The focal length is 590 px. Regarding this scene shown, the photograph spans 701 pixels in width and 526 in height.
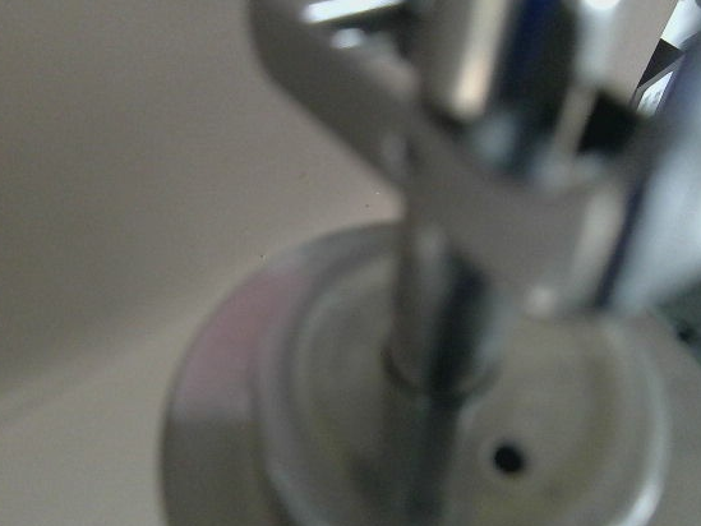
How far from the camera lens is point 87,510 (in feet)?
1.692

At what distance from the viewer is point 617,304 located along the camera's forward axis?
12.8 cm

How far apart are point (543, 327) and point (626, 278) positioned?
5.2cm

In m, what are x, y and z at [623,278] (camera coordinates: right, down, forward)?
(0.055, 0.003, 0.122)

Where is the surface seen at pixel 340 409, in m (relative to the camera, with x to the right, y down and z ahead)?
(-0.003, 0.038, 0.153)

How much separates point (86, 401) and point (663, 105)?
1.371ft

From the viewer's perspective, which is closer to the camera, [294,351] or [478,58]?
[478,58]

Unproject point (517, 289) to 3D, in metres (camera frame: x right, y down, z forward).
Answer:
(0.030, 0.005, 0.106)

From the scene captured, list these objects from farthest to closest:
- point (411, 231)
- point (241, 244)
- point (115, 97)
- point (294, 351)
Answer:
point (241, 244)
point (115, 97)
point (294, 351)
point (411, 231)

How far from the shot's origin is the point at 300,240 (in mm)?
444

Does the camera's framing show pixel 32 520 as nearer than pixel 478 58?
No

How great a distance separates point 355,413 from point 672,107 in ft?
0.323

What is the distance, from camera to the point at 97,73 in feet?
0.831

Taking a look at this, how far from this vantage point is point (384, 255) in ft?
0.592

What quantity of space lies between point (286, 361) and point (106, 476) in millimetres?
447

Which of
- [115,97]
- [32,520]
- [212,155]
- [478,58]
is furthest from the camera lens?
[32,520]

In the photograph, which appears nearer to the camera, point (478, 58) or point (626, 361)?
point (478, 58)

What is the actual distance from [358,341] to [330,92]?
0.226ft

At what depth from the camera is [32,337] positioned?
0.341 metres

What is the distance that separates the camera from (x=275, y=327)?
17.1cm

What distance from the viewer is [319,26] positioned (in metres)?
0.156

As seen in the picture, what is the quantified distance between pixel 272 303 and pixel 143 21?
149 mm

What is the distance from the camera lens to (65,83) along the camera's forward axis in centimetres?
24.8
